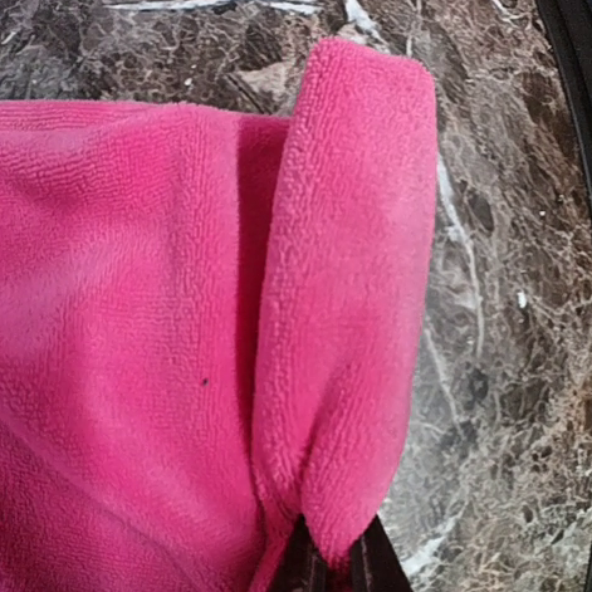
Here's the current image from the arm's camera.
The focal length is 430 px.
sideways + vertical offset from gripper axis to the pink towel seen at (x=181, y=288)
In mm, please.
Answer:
35 millimetres to the left, 52 millimetres up
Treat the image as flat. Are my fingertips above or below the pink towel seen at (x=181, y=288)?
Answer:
below
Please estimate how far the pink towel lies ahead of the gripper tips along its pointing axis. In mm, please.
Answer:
21 millimetres
